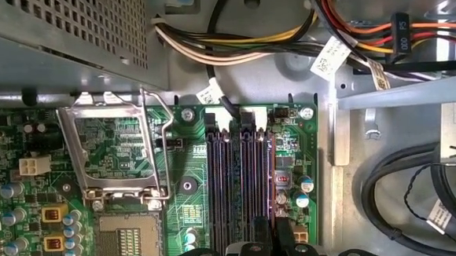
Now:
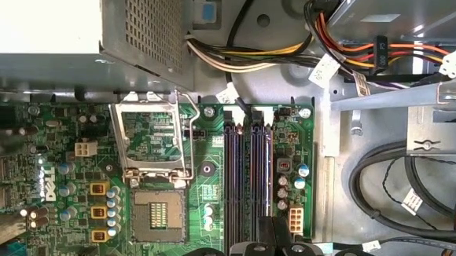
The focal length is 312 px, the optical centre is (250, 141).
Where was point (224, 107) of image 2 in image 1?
[206, 109]
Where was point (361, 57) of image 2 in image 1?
[375, 41]
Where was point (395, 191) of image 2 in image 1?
[417, 204]
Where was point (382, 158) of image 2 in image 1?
[402, 165]
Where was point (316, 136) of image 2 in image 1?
[321, 141]
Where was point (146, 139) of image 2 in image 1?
[111, 151]
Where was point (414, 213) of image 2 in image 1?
[443, 231]
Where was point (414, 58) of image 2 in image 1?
[440, 41]
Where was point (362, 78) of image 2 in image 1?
[378, 68]
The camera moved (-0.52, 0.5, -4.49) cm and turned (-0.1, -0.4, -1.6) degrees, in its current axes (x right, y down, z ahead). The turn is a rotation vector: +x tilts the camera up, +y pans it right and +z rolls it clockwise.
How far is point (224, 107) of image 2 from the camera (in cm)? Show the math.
Same point in image 1: (206, 109)
Lens distortion: small
With the camera's turn undone = (206, 109) rotated by (0.1, 0.4, 1.6) degrees = (209, 107)
Parallax in x = 209 − 224 = -15 px
Pixels from centre = 209 − 250 = -41 px
Depth = (focal length × move right − pixels from centre × move ahead) ÷ parallax = (312 × (-0.52) − (-41) × (-4.49)) ÷ (-15) = (-162.24 − 184.09) ÷ (-15) = -346.33 ÷ (-15) = 23.1 cm
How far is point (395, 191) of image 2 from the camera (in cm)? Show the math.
Same point in image 1: (417, 204)
Lens distortion: small
With the camera's turn undone = (417, 204) rotated by (0.1, 0.4, 1.6) degrees = (418, 208)
Parallax in x = 418 − 395 = 23 px
Pixels from centre = 418 − 250 = 168 px
Depth = (focal length × move right − pixels from centre × move ahead) ÷ parallax = (312 × (-0.52) − 168 × (-4.49)) ÷ 23 = (-162.24 − (-754.32)) ÷ 23 = 592.08 ÷ 23 = 25.7 cm
